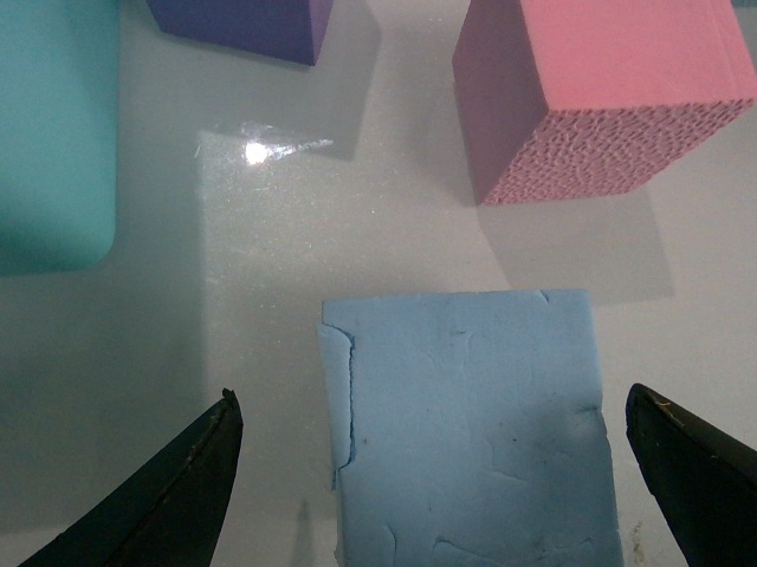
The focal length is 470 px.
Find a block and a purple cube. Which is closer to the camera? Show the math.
Block: pixel (471, 449), depth ≈ 9.3 cm
Purple cube: pixel (275, 28), depth ≈ 16.6 cm
Depths: 9.3 < 16.6
Closer: block
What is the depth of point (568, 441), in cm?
9.4
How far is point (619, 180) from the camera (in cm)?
16.3
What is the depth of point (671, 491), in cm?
8.7
